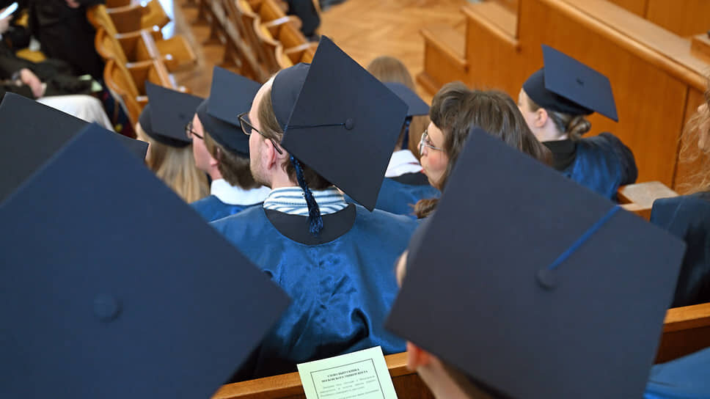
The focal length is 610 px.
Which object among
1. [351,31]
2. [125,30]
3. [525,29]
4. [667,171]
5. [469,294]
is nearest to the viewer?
[469,294]

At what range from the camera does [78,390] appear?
3.45 feet

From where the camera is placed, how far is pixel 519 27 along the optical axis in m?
4.38

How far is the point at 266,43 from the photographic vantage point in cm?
409

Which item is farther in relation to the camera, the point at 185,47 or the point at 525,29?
the point at 185,47

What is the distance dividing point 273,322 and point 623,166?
2088 mm

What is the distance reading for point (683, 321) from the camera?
5.18 ft

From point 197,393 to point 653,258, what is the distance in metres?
0.83

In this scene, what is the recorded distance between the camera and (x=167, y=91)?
2887 mm

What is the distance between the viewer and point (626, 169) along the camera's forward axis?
270 centimetres

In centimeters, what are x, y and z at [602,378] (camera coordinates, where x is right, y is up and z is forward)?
(41, -29, 101)

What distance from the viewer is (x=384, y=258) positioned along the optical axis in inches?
66.0

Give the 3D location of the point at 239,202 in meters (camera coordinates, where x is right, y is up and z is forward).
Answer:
(-0.45, -0.01, 2.41)

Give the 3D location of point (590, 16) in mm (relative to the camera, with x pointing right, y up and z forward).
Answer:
(1407, 1092, 3666)

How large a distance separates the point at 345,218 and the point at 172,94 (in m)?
1.56

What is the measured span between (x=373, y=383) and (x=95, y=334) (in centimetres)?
68

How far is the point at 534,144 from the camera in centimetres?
180

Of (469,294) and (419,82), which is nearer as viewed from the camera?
(469,294)

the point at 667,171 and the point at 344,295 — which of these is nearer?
the point at 344,295

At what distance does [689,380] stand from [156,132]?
221 cm

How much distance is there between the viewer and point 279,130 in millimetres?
1613

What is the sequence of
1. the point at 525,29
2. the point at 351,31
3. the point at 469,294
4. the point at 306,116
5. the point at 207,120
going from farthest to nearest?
1. the point at 351,31
2. the point at 525,29
3. the point at 207,120
4. the point at 306,116
5. the point at 469,294

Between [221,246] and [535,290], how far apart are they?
531mm
